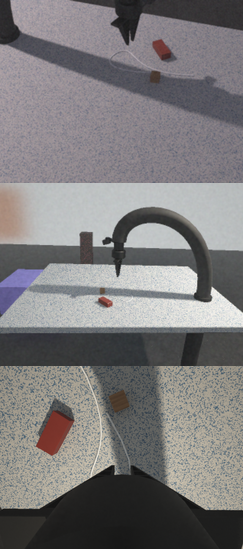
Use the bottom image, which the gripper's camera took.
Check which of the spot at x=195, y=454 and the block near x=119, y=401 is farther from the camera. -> the spot at x=195, y=454
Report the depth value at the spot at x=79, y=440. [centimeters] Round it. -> 26 cm
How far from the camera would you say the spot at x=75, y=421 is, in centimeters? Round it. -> 26 cm
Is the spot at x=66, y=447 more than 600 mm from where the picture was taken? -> nope
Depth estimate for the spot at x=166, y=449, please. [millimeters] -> 269 mm
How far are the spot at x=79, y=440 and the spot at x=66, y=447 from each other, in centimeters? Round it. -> 3 cm
